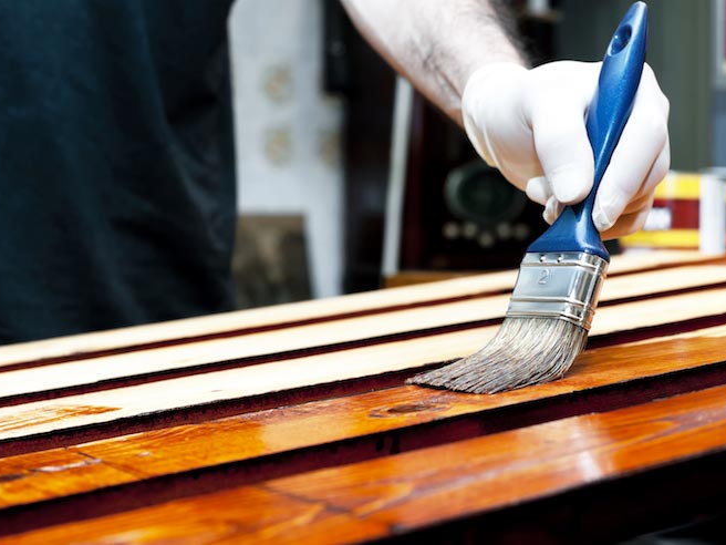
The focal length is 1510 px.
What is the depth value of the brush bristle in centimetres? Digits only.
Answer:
71.9
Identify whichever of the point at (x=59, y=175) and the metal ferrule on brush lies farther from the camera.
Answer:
point at (x=59, y=175)
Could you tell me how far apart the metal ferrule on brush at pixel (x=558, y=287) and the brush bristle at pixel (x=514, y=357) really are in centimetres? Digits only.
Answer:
4.6
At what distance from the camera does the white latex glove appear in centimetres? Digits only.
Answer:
78.7
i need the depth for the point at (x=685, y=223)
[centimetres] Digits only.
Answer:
117.6
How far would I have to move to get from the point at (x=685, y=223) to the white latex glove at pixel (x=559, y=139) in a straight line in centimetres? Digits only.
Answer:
41.2
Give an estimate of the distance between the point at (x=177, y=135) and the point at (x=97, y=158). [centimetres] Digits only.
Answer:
7.5
